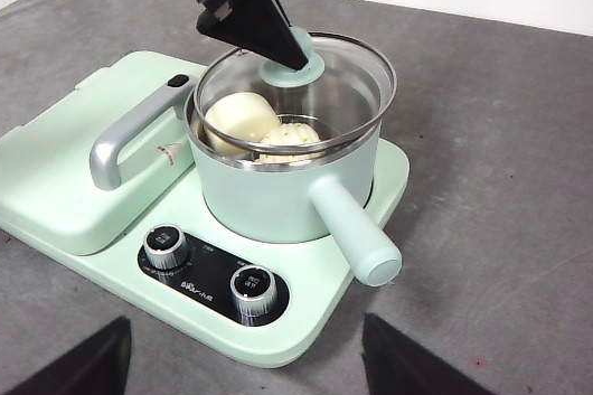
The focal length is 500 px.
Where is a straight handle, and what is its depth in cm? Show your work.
Location: (357, 231)
Edges: (312, 184), (391, 280)
Span in the image = sqrt((391 - 312)**2 + (280 - 184)**2) = 124 px
Actual span ~ 8.8 cm
Distance = focal length * actual span / span in the image = 500 * 8.8 / 124 = 35.5 cm
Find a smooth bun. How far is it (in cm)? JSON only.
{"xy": [241, 119], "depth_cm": 41.5}
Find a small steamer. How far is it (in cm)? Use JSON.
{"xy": [285, 196], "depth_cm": 36.8}
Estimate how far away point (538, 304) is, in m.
0.409
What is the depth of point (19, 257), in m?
0.503
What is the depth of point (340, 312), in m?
0.422
